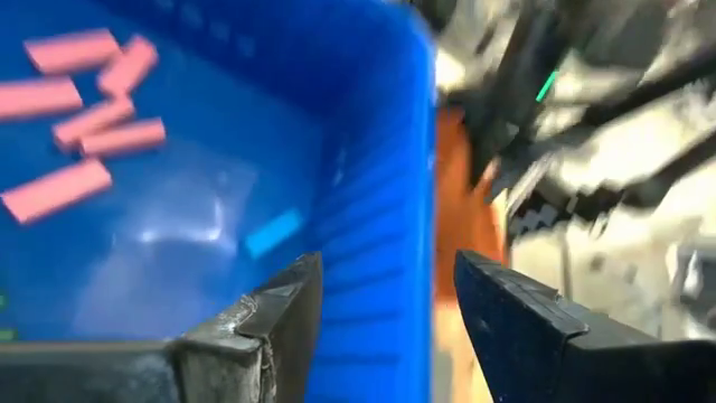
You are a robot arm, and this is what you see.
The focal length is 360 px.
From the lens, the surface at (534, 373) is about 7 cm away.
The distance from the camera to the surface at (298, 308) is 8 cm.
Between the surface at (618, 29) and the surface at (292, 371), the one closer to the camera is the surface at (292, 371).
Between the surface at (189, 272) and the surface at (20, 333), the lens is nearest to the surface at (20, 333).
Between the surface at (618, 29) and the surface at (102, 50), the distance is 48 cm.
